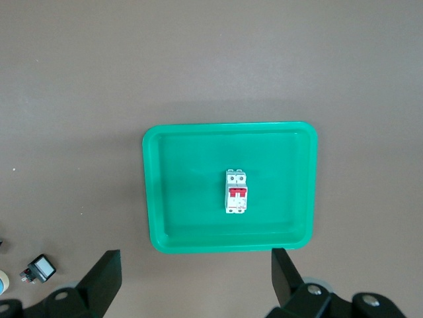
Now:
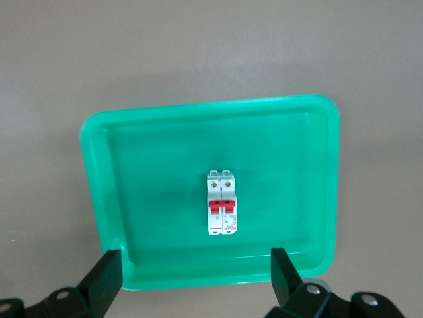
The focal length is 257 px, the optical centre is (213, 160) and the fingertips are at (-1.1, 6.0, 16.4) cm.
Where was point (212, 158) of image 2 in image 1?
[230, 161]
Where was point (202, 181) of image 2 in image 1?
[222, 176]
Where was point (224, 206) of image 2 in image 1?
[239, 192]
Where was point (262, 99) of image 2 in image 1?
[266, 122]
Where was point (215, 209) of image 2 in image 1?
[233, 193]
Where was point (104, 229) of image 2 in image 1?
[152, 209]
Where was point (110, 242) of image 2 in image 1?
[154, 217]
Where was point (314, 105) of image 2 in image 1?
[301, 128]
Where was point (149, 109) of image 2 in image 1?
[191, 125]
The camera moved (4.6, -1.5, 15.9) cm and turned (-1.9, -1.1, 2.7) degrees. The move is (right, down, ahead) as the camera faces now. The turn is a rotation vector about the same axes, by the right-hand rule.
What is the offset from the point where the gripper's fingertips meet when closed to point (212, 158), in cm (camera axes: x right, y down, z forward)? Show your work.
Match in image 1: (230, 161)
Lens distortion: small
Corrected for the turn = (230, 161) rotated by (1.9, 1.1, -2.7) degrees = (235, 152)
Parallax in x = 235 - 212 = 23 px
Pixels from centre = 235 - 213 = 22 px
Depth = (focal length * move right - pixels from centre * move ahead) / parallax = (257 * 4.6 - 22 * 15.9) / 23 = (1182.2 - 349.8) / 23 = 832.4 / 23 = 36.2 cm
Right of the camera = (x - centre x) * depth / focal length = (212 - 213) * 36.2 / 257 = -0.1 cm
Down from the camera = (y - centre y) * depth / focal length = (158 - 160) * 36.2 / 257 = -0.3 cm
From the fingertips = (right, down, depth) - fingertips = (-0.1, -0.3, 36.2) - (-1.1, 6.0, 16.4) = (1.0, -6.3, 19.8) cm
If I closed now, would that point be between the fingertips? no
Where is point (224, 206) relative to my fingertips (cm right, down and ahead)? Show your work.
Match in image 1: (239, 192)
Lens distortion: small
Corrected for the turn = (239, 192) rotated by (1.9, 1.1, -2.7) degrees = (245, 182)
Parallax in y = 182 - 206 = -24 px
Pixels from centre = 182 - 160 = 22 px
Depth = (focal length * move down - pixels from centre * move ahead) / parallax = (257 * (-1.5) - 22 * 15.9) / (-24) = (-385.5 - 349.8) / (-24) = -735.3 / (-24) = 30.6 cm
Right of the camera = (x - centre x) * depth / focal length = (224 - 213) * 30.6 / 257 = 1.3 cm
Down from the camera = (y - centre y) * depth / focal length = (206 - 160) * 30.6 / 257 = 5.5 cm
From the fingertips = (right, down, depth) - fingertips = (1.3, 5.5, 30.6) - (-1.1, 6.0, 16.4) = (2.4, -0.5, 14.2) cm
If I closed now, would that point be between the fingertips? no
